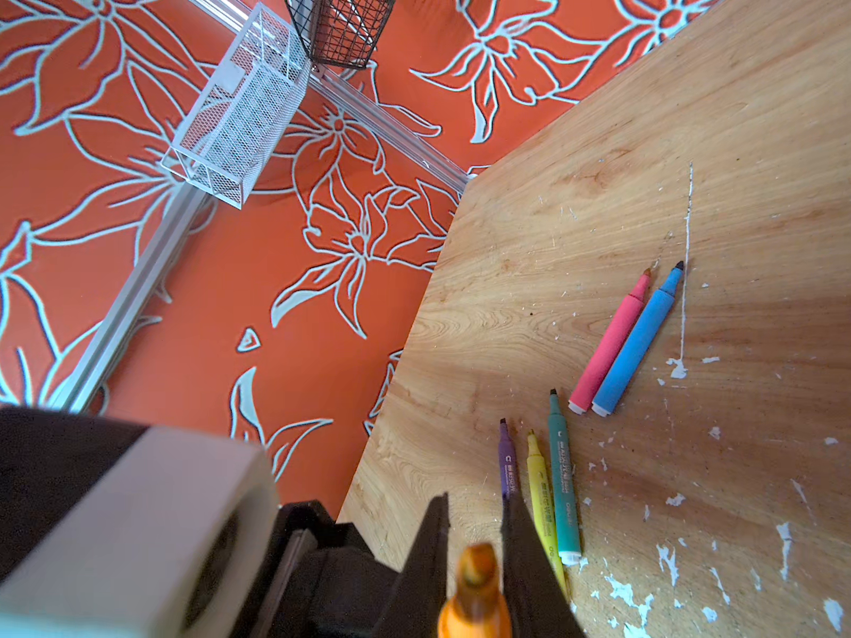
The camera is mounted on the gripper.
Rotating the picture 90 degrees counterclockwise, which would sit farther left, the yellow plastic pen at (540, 479) or the pink pen at (625, 317)? -> the pink pen
If you push the yellow plastic pen at (540, 479) sideways from its right side, as seen from the camera, does it move toward the gripper or away from the gripper? -> toward the gripper
To centre the pink pen at (625, 317) in a zoomed-in view, which direction should the view window pan, left or right? -> right
